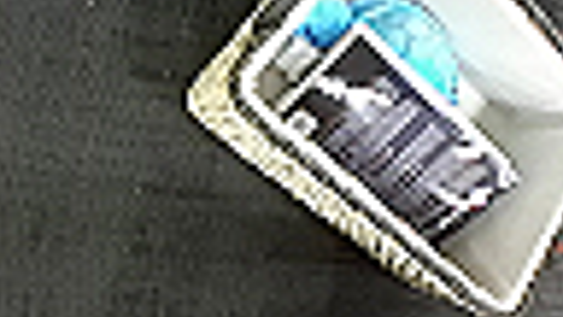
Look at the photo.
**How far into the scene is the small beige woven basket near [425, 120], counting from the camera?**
54.0 cm.

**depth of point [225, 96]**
47.3 cm.

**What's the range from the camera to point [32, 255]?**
54.4 cm.

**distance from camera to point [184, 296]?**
59.3 cm.

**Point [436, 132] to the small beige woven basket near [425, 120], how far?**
2.0 cm.

